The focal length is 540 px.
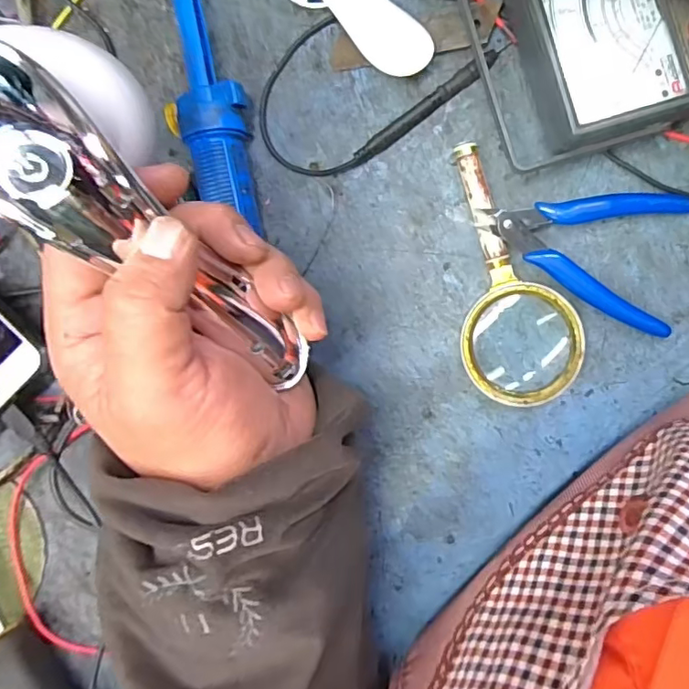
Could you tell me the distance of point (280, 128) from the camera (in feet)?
1.042

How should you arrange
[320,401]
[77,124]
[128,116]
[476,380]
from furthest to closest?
[476,380]
[320,401]
[128,116]
[77,124]

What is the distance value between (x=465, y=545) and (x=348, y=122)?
256mm

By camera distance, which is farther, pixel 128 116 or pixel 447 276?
pixel 447 276

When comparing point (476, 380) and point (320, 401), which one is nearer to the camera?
point (320, 401)

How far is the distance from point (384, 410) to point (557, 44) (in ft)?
0.725

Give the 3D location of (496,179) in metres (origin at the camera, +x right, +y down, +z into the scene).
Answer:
(0.089, -0.097, 0.294)

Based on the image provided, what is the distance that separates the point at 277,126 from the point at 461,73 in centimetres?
11.4

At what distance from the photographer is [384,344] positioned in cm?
32.1

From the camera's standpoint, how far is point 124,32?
33.0cm

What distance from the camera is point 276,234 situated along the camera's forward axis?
327 millimetres

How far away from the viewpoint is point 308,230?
32.2 cm

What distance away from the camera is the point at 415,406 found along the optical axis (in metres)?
0.321

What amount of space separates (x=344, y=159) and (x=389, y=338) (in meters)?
0.109

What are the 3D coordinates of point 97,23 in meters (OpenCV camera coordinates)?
(-0.145, -0.194, 0.331)

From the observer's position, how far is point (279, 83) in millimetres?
314

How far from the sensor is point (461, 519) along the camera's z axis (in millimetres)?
326

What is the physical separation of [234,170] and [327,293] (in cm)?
8.6

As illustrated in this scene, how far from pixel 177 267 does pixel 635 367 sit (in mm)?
245

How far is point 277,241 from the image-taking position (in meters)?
0.327

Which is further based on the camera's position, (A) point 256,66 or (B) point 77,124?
(A) point 256,66

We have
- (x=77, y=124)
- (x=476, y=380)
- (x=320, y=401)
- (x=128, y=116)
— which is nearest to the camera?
(x=77, y=124)

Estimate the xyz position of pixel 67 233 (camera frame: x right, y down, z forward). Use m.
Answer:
(-0.089, -0.039, 0.198)
